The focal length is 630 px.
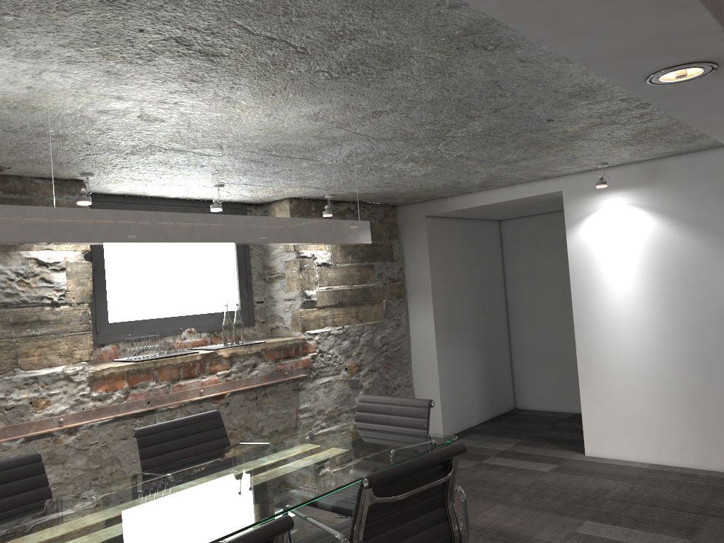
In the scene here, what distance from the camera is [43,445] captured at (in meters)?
3.32

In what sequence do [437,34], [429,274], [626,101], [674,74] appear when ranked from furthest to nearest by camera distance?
[429,274]
[626,101]
[674,74]
[437,34]

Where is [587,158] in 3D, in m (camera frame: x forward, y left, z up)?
(4.18, -1.50, 0.75)

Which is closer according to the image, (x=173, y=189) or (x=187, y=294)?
(x=173, y=189)

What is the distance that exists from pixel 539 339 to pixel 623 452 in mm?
1969

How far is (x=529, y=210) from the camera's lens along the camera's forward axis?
5997 mm

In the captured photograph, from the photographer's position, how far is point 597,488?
405 cm

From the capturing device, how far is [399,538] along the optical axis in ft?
6.89

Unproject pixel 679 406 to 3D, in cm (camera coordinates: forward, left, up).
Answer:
(433, -219, -93)

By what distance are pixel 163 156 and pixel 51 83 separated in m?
1.14

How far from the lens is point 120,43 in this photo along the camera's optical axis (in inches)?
69.6

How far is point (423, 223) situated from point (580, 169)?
60.9 inches

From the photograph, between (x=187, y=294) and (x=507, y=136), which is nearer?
(x=507, y=136)

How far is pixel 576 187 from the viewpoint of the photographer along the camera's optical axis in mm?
4755

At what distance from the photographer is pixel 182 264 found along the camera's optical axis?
451 centimetres

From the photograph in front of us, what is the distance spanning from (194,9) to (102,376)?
2.58 m

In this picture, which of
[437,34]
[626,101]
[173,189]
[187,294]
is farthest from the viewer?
[187,294]

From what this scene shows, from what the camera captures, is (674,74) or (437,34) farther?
(674,74)

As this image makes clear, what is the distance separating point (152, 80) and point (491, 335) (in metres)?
4.95

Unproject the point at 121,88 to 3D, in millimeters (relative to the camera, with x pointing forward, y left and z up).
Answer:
(2128, 817, 623)

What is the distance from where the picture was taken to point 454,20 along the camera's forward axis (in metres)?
1.79

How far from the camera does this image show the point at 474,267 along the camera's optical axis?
624 cm

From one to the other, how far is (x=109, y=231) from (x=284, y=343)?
2.63 m
